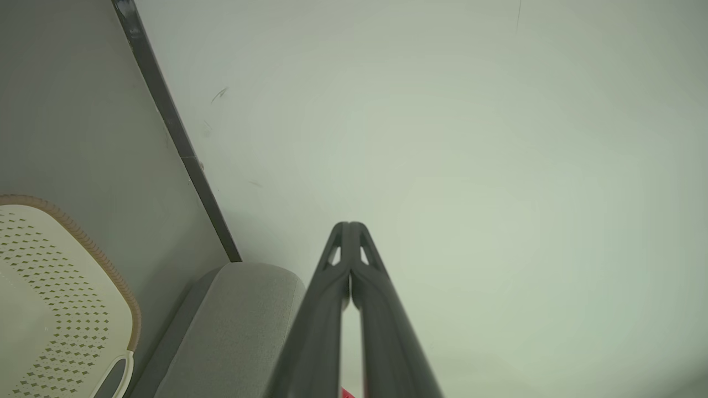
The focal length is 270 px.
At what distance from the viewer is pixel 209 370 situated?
573mm

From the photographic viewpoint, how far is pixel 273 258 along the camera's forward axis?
896mm

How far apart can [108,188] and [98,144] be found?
3.73 inches

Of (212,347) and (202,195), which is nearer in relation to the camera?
(212,347)

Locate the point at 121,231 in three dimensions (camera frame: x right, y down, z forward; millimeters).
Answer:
(-542, 46, 607)

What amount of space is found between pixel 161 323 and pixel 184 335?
13.9cm

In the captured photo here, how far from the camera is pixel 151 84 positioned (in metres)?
0.664

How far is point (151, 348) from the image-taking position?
2.227ft

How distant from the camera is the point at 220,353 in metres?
0.608

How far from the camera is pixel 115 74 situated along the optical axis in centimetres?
59.2

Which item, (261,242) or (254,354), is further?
(261,242)

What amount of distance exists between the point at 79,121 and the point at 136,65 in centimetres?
22.9

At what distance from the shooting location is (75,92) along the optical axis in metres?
0.505

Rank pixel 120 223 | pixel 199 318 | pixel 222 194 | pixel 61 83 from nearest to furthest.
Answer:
pixel 61 83 < pixel 120 223 < pixel 199 318 < pixel 222 194

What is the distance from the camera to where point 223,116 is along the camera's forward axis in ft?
2.281

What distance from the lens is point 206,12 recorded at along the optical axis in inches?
23.04

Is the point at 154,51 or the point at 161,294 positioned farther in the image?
the point at 161,294

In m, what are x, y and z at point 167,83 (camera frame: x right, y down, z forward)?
(-0.475, -0.327, 0.662)

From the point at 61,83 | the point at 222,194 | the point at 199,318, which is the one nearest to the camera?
the point at 61,83

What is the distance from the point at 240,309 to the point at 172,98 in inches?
22.58

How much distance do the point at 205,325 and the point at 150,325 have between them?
0.169 metres

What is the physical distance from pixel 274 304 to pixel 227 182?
0.377 metres

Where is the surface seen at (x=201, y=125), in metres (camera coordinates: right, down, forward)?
(-0.407, -0.230, 0.702)
